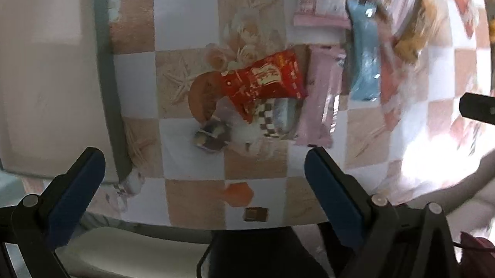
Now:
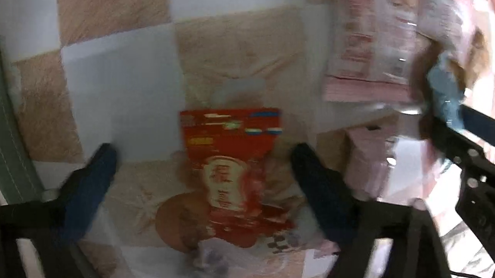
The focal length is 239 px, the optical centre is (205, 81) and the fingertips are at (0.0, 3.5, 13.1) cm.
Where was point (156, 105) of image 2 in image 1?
[199, 16]
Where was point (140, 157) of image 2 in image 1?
[187, 46]
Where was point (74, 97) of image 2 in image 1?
[157, 13]
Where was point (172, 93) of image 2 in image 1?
[212, 13]
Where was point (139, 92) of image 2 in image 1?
[192, 10]
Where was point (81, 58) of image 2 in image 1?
out of view
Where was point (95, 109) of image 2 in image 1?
[167, 18]
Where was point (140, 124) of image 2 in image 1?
[189, 26]
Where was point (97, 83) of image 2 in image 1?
[172, 6]
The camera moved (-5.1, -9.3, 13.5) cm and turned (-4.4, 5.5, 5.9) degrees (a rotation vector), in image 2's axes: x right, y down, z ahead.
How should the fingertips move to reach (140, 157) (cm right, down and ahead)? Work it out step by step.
Same point in image 1: (187, 46)
Lens distortion: small
Corrected for the turn = (187, 46) rotated by (4.4, -5.5, -5.9) degrees = (159, 30)
Shift in y = 30 - 157 = -127 px
Pixels from centre = 30 - 81 = -51 px
Depth = (focal length × move down - pixels from centre × move ahead) / shift = (239 × (-9.3) - (-51) × 13.5) / (-127) = (-2222.7 - (-688.5)) / (-127) = -1534.2 / (-127) = 12.1 cm
Right of the camera ≈ -3.5 cm
Down from the camera ≈ 4.1 cm
From the fingertips = (right, down, depth) - fingertips = (-3.5, 4.1, 12.1) - (0.0, 3.5, 13.1) = (-3.5, 0.6, -1.0) cm
Would closing now pinch that exact spot? maybe
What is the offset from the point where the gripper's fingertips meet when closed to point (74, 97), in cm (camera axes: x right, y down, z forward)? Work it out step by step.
Same point in image 1: (157, 13)
Lens distortion: too large to triangulate
Depth by eye ≈ 11.4 cm
Right of the camera ≈ -7.0 cm
Down from the camera ≈ 0.9 cm
From the fingertips = (right, down, depth) - fingertips = (-7.0, 0.9, 11.4) - (0.0, 3.5, 13.1) = (-7.0, -2.6, -1.7) cm
Would closing now pinch that exact spot? no
